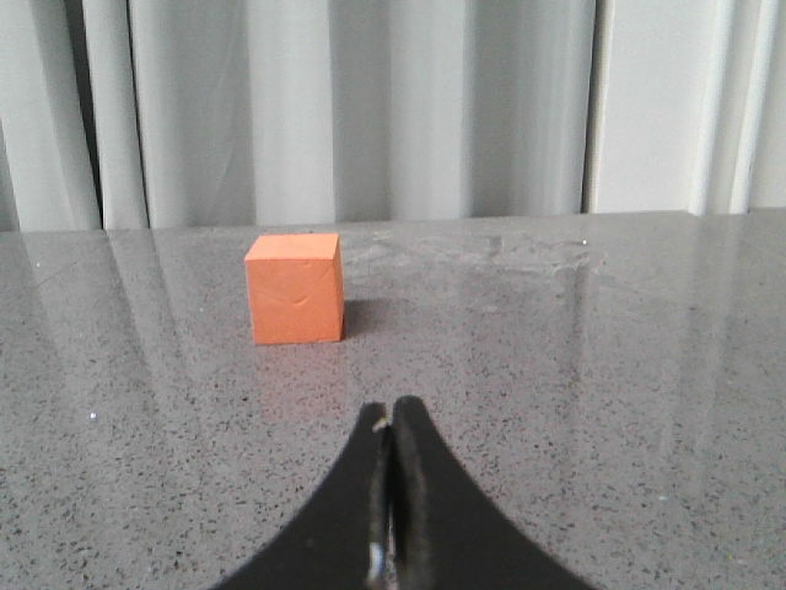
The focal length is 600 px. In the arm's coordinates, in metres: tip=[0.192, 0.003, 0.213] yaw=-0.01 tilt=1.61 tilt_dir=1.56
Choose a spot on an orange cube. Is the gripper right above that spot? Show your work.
Orange cube: pixel (292, 271)
Spot straight below the gripper: below the picture
Gap right in the picture ≈ -0.073 m
Gap up in the picture ≈ 0.283 m
Picture right, in the arm's axes = (cos(yaw), sin(yaw)) = (cos(-0.01), sin(-0.01)) = (1.000, -0.010)
Picture up, in the arm's axes = (-sin(yaw), cos(yaw)) = (0.010, 1.000)
Move = gap right × picture right + gap up × picture up = -0.073 × (1.000, -0.010) + 0.283 × (0.010, 1.000) = (-0.070, 0.284) m
Goal = tip + move = (0.192, 0.003) + (-0.070, 0.284) = (0.122, 0.287) m
Length of the move = √((-0.070)² + 0.284²) = 0.292 m
Lined up (within 0.02 m)? 0.292 ≥ 0.02, so no
